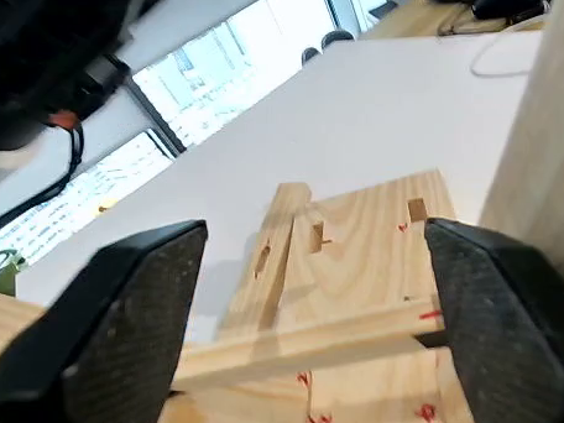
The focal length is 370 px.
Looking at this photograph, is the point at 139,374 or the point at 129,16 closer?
the point at 139,374

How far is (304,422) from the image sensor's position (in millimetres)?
225

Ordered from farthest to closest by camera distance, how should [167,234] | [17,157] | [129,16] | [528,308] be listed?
[17,157], [129,16], [167,234], [528,308]

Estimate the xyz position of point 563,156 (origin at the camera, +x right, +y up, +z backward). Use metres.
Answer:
(0.056, 0.011, -0.070)

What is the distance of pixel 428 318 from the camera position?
106 mm

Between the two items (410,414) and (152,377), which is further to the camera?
(410,414)

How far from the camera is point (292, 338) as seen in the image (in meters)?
0.128

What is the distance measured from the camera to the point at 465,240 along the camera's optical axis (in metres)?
0.073

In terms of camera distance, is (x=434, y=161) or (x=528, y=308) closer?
(x=528, y=308)

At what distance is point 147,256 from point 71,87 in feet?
0.378

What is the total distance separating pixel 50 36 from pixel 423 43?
551 millimetres

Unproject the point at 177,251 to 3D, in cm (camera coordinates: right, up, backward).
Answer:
(-2.3, -0.9, -8.6)

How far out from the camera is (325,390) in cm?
23.9

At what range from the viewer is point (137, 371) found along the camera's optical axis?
0.070m

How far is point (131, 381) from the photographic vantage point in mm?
68

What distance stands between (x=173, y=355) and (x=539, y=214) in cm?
8.7

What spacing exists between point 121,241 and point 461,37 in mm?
578

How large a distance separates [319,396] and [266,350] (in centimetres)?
13.1

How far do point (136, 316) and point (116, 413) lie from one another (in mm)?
15

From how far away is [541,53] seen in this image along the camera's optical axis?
0.233 ft

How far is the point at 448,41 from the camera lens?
0.526 m

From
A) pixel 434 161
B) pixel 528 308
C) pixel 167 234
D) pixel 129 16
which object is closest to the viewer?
pixel 528 308

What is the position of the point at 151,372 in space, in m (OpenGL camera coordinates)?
(-0.025, -0.031, -0.075)
